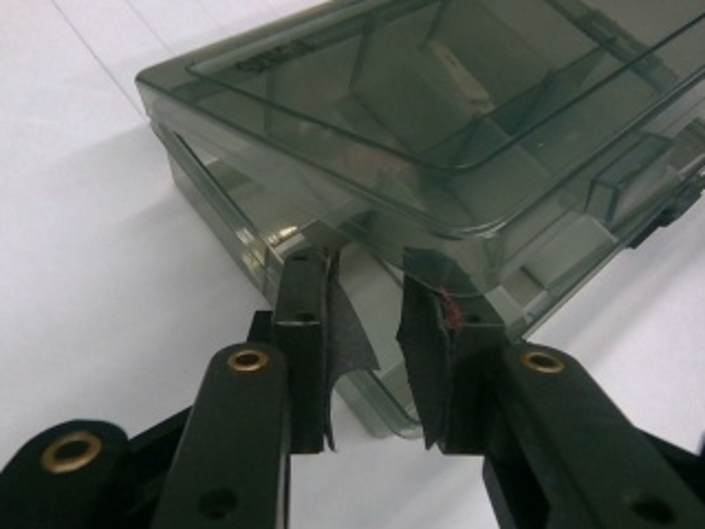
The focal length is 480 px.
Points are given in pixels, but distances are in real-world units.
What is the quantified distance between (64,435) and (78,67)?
19.9cm

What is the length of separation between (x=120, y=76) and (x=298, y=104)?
0.336ft

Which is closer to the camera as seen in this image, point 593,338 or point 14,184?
point 14,184

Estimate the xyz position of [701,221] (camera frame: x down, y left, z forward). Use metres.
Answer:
(-0.021, -0.167, 0.240)

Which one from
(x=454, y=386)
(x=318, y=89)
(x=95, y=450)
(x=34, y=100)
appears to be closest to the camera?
(x=95, y=450)

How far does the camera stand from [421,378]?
0.090 meters

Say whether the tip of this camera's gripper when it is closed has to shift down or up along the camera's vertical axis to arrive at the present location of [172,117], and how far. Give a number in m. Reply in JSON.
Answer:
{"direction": "up", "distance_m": 0.052}

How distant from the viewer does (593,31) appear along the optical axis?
201 mm

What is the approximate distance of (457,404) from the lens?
0.080 m

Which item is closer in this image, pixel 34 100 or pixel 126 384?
pixel 126 384

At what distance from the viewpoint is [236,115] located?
13.9cm

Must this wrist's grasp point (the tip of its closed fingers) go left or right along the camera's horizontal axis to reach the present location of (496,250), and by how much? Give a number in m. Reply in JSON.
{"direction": "right", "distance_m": 0.025}

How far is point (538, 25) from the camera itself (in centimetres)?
21.0

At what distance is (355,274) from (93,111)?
5.12 inches

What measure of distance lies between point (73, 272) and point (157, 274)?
28 millimetres

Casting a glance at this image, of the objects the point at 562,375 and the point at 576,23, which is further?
the point at 576,23

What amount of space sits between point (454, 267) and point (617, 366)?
0.456 ft

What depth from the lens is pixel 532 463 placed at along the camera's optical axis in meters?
0.062

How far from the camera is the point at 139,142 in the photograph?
0.192m

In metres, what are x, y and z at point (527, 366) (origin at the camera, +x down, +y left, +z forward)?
(0.015, -0.026, 0.073)

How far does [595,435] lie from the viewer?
60 mm

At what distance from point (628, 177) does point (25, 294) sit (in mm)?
191

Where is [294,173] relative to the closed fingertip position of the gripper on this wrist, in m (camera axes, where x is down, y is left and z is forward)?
(-0.030, 0.016, 0.001)

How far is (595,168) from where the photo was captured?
0.120m

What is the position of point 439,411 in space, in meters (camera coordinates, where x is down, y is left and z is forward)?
(0.025, -0.015, 0.083)

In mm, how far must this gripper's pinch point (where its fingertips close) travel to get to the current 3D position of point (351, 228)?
20

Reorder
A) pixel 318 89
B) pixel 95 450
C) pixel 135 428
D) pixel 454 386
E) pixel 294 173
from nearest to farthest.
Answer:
pixel 95 450 < pixel 454 386 < pixel 294 173 < pixel 135 428 < pixel 318 89
